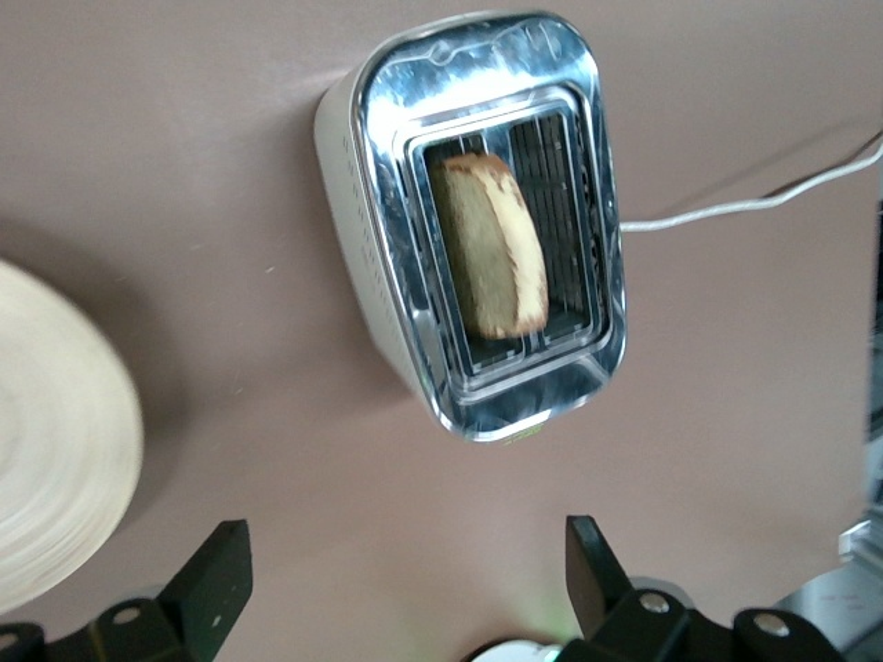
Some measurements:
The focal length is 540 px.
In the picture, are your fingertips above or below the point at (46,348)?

below

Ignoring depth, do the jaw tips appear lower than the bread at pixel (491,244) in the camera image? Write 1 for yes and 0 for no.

1

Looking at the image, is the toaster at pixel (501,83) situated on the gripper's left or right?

right

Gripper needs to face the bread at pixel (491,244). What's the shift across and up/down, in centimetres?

right: 3.7 centimetres and up: 9.2 centimetres

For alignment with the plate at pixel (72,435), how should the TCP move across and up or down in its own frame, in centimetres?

left: 27.3 centimetres and down: 4.6 centimetres

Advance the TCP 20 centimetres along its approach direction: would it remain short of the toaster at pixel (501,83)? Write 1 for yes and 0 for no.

0

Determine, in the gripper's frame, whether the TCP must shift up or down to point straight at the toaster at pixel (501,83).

up

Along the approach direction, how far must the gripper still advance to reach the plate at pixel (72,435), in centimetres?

24.0 centimetres

